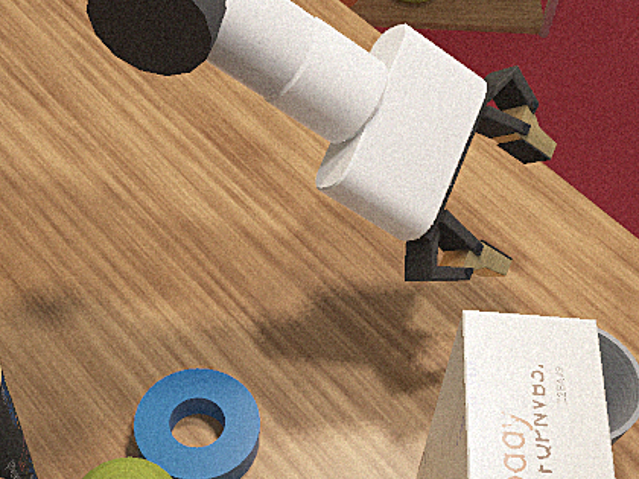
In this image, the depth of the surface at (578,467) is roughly 41.5cm.
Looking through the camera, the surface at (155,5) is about 50.7cm away.
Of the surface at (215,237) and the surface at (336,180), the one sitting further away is the surface at (215,237).
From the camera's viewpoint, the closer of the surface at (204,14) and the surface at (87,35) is the surface at (204,14).
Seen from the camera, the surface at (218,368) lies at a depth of 66.9cm.
